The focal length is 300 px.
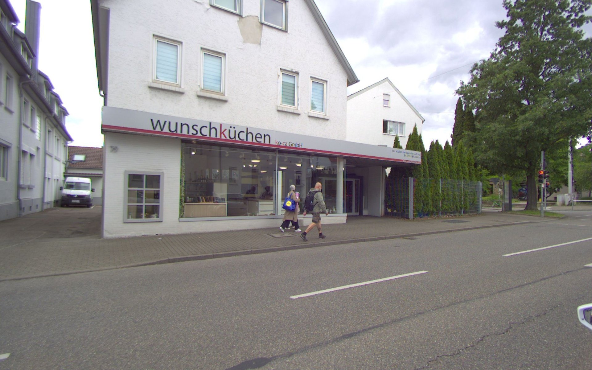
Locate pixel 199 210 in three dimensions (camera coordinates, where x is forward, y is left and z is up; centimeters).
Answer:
(1072, 350, -78)

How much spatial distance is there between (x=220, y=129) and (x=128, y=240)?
13.8 ft

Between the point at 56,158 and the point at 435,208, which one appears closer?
the point at 435,208

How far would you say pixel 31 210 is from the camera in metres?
17.6

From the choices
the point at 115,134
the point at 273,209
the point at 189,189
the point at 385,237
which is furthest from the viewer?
the point at 189,189

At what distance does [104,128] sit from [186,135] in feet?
7.16

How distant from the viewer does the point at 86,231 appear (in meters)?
9.39

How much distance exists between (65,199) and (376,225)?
2499 centimetres

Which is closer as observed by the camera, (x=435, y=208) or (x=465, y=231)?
(x=465, y=231)

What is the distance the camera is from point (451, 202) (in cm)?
1813

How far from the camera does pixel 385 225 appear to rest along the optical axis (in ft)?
40.9

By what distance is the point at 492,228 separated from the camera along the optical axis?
1297cm

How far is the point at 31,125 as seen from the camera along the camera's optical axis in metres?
17.4

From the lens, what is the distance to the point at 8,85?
1343 centimetres

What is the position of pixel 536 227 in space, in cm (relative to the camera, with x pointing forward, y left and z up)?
(1292, -1014, -165)

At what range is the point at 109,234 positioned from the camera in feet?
28.9

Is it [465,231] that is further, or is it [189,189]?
[189,189]

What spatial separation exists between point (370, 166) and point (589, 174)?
1500 inches

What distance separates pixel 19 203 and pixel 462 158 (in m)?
24.7

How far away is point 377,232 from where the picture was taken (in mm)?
10780

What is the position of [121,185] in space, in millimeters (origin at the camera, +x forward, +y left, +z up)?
(8936, 5207, 62)

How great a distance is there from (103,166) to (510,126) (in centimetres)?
2288

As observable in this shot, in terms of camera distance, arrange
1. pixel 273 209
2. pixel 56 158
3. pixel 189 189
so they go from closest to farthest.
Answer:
pixel 273 209 → pixel 189 189 → pixel 56 158
